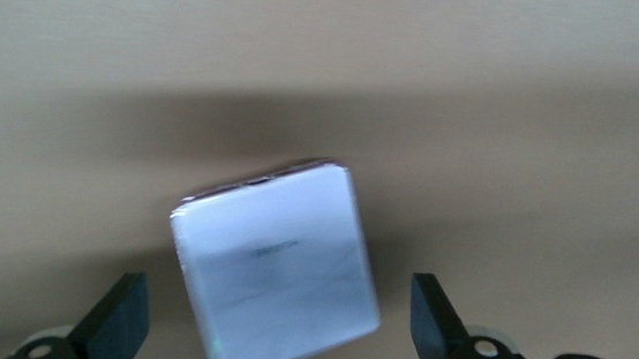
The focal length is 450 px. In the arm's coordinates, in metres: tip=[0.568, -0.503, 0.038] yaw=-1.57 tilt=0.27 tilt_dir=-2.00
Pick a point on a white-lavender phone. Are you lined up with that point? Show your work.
White-lavender phone: pixel (278, 269)
Spot straight below the gripper: (280, 283)
Error right in the image ≈ -0.001 m
Error up in the image ≈ 0.006 m
Image right, in the arm's axes = (cos(yaw), sin(yaw)) = (cos(-1.57), sin(-1.57)) = (0.001, -1.000)
Image up, in the arm's axes = (-sin(yaw), cos(yaw)) = (1.000, 0.001)
Move = error right × image right + error up × image up = -0.001 × (0.001, -1.000) + 0.006 × (1.000, 0.001) = (0.006, 0.001) m
New position = tip + move = (0.568, -0.503) + (0.006, 0.001) = (0.574, -0.502) m
Length of the move = √(0.006² + 0.001²) = 0.006 m
Lined up (within 0.02 m)? 0.006 < 0.02, so yes
